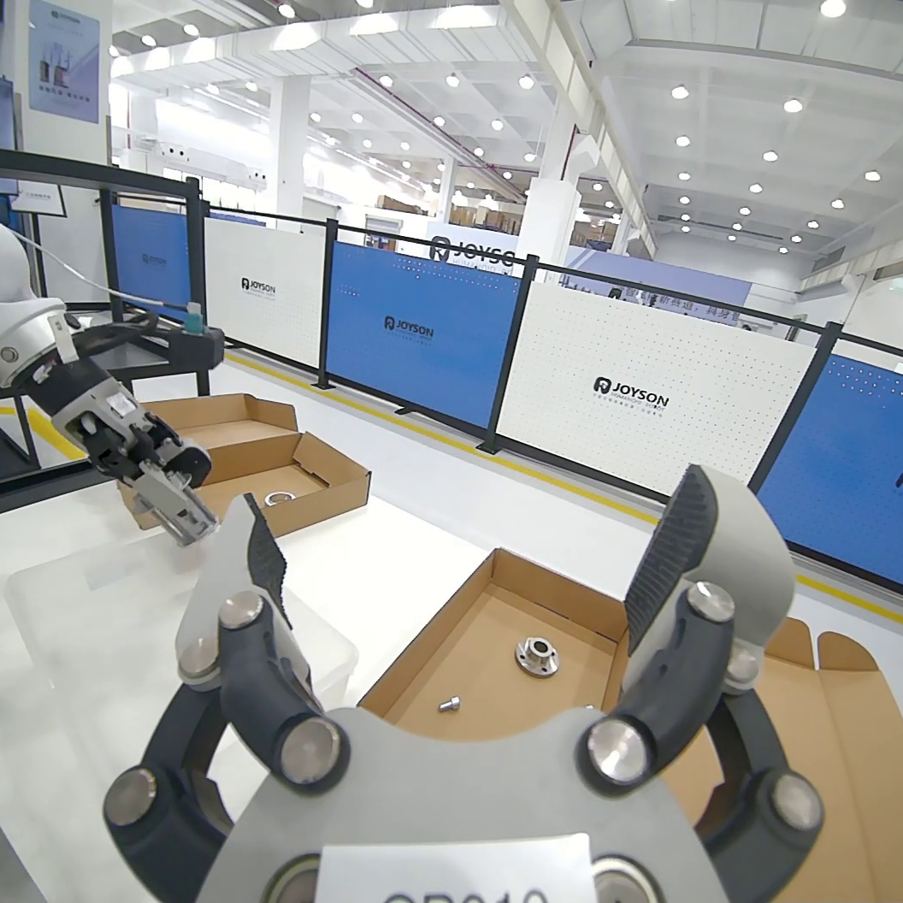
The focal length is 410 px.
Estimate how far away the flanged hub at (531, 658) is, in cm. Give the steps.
Actual size ≈ 5.0 cm
Opposite edges: (516, 658), (558, 658)
Size in pixels = 558 - 516 = 42 px
Depth = focal length * actual size / size in pixels = 410 * 5.0 / 42 = 48.8 cm
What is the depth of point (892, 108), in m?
2.568
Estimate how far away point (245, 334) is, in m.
2.210
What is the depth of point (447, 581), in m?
0.595
